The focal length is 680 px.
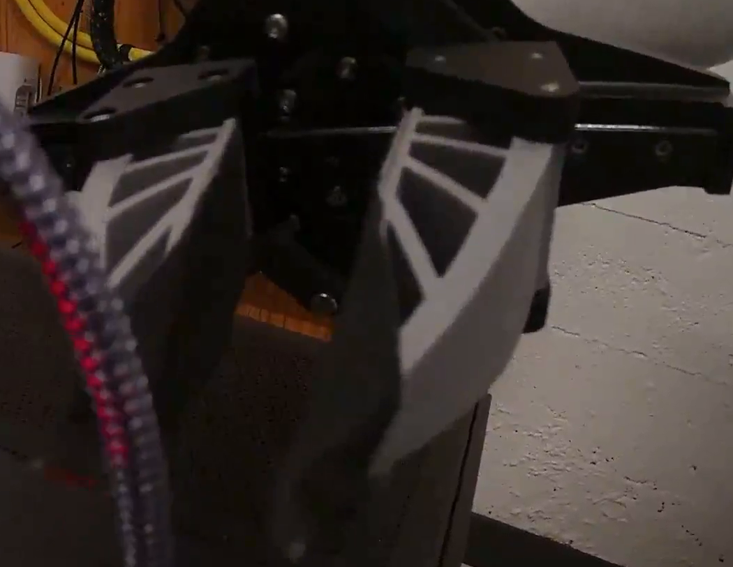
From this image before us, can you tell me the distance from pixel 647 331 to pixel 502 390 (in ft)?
0.77

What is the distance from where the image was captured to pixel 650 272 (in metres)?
1.10

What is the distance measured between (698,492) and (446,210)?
4.031ft

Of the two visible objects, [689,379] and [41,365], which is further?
[689,379]

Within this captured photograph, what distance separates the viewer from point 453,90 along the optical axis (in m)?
0.14

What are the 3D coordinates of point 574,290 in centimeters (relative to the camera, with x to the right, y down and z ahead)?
(31.8, 0.9, 112.9)

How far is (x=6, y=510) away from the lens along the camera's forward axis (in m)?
0.14

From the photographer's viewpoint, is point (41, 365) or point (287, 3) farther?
point (41, 365)

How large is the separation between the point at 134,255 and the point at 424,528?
11.6 cm

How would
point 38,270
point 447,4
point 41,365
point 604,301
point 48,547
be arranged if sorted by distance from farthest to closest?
point 604,301 → point 38,270 → point 41,365 → point 447,4 → point 48,547

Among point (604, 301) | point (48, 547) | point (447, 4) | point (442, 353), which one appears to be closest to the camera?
point (442, 353)

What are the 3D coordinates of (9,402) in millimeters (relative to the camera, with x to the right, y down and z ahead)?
(-104, 33, 184)

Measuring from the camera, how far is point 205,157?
0.451 ft

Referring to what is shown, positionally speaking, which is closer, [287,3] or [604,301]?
[287,3]

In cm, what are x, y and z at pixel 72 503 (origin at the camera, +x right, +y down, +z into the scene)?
(-6.8, 5.2, 14.9)

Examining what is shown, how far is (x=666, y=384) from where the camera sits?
1.13m

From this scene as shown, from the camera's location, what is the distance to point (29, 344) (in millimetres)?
224

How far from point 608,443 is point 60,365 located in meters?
1.11

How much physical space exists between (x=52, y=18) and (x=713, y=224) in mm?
1108

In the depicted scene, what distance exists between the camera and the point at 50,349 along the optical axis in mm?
227

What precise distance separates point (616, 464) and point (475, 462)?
105.2cm

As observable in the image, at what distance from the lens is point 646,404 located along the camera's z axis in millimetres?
1149

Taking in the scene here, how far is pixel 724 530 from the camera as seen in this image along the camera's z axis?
116.9cm
